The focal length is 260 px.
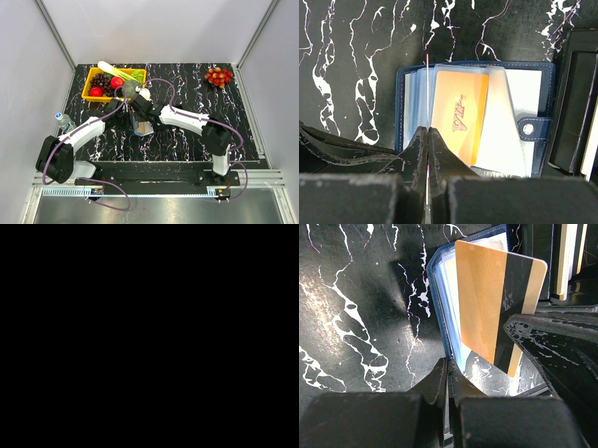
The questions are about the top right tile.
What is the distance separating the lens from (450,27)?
0.233 metres

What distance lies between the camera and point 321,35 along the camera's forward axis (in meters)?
0.258

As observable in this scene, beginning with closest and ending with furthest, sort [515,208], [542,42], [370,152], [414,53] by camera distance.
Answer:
[515,208] < [370,152] < [542,42] < [414,53]

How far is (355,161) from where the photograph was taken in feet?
0.470

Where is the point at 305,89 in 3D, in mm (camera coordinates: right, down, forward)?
(-163, -26, 277)

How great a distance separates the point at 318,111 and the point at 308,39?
79 millimetres

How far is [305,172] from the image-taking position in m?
0.115

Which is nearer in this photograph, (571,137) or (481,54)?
(571,137)

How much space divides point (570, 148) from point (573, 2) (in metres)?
0.119

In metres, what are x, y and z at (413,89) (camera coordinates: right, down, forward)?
(-0.026, -0.016, 0.185)

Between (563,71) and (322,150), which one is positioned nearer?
(322,150)

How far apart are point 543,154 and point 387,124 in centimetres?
15.2

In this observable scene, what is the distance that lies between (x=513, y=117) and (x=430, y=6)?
125 mm

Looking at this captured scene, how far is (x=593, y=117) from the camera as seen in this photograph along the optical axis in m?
0.179

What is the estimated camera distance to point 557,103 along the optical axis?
0.660ft

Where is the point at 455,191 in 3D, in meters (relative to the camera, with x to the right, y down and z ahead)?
(0.001, 0.011, 0.035)

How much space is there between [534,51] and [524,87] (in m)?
0.034

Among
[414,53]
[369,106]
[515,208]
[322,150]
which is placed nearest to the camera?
[515,208]

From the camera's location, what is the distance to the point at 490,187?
0.114ft

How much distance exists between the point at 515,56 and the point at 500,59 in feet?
0.043

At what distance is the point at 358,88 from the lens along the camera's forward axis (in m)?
0.264

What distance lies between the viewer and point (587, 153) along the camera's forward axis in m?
0.181
